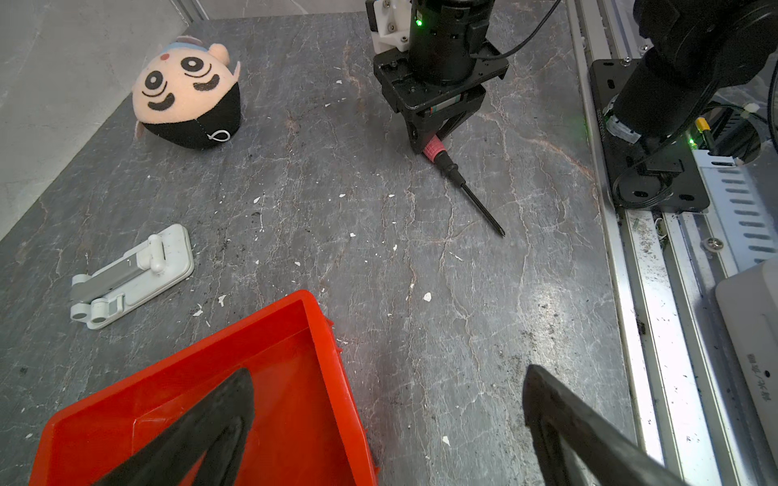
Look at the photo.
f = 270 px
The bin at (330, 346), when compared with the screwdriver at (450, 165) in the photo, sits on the left.
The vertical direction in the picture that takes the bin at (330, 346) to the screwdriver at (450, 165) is up.
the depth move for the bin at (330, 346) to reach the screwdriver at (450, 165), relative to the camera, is farther
